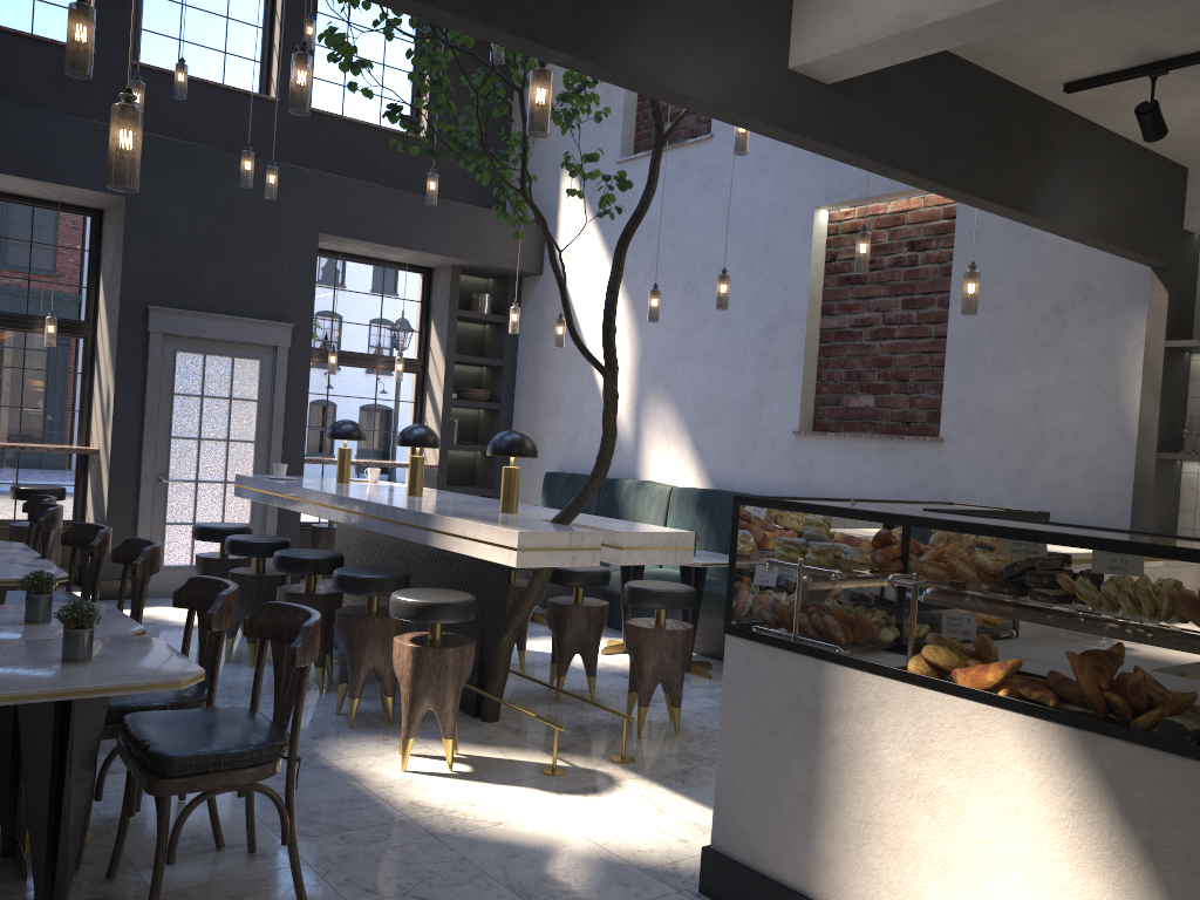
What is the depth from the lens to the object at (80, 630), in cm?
282.5
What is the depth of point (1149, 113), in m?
3.857
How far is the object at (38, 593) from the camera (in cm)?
328.4
